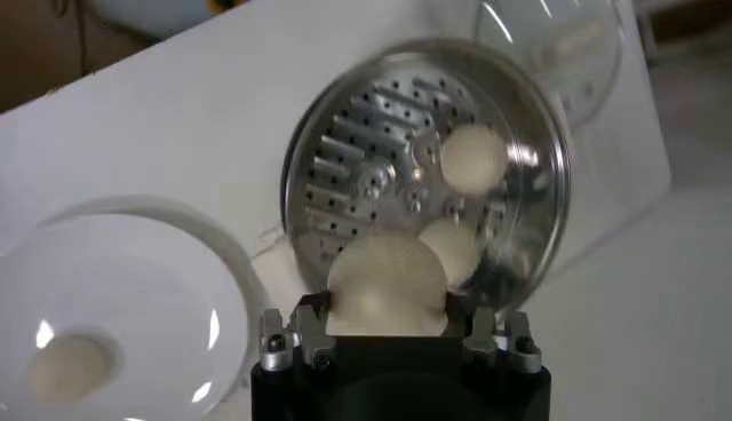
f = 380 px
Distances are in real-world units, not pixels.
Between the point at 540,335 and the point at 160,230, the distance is 56.5 centimeters.
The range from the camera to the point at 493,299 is 40.0 centimeters.
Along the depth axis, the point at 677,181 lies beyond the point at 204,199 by 25.1 centimeters.
